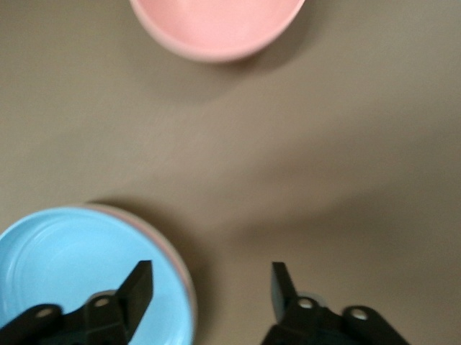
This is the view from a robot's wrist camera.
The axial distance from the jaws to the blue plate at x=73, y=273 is 10.8 centimeters.
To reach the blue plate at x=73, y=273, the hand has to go left.
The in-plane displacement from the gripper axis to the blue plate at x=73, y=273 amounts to 14.7 centimeters to the left and 5.3 centimeters down.
